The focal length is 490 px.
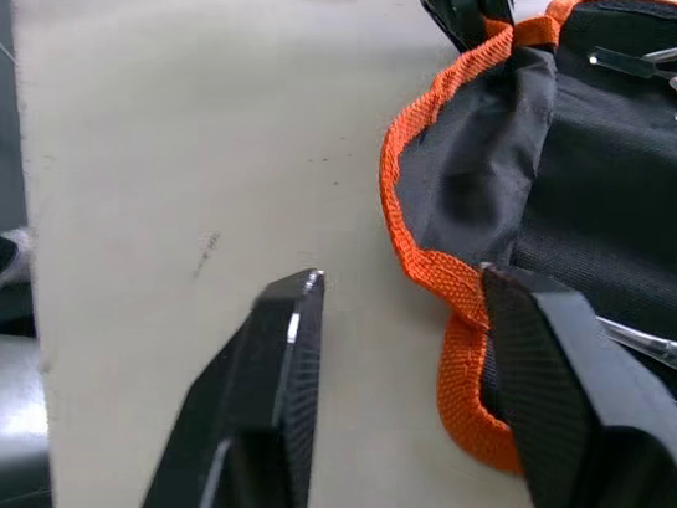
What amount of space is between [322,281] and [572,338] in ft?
0.17

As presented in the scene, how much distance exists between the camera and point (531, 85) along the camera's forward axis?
15.1 centimetres

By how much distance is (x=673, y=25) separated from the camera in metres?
0.18

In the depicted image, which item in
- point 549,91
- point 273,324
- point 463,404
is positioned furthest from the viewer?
point 549,91

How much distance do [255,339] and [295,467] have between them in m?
0.02

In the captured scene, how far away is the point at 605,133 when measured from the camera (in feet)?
0.48

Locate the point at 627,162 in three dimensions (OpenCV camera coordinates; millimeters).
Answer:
(85, -27, 138)

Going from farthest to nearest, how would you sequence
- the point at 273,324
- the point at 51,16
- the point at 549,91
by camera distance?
the point at 51,16, the point at 549,91, the point at 273,324

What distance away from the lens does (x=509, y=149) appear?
0.14m

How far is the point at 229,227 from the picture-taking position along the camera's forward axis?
0.14 meters

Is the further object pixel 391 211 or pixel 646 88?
pixel 646 88

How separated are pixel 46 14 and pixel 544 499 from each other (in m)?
0.25

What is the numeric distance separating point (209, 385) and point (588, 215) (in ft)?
0.37

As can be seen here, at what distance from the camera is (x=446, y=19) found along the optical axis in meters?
0.18

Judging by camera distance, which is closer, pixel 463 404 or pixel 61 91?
pixel 463 404

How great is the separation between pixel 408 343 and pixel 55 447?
83mm

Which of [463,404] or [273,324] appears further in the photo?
[463,404]

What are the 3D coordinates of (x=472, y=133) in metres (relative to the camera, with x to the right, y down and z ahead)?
(0.040, -0.036, 0.142)

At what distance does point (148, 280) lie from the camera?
13.6 cm

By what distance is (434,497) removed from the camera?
0.10 metres

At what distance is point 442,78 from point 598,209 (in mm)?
57

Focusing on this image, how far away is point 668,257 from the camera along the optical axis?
0.12m

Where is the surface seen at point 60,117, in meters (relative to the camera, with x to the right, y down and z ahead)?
(-0.099, -0.049, 0.175)
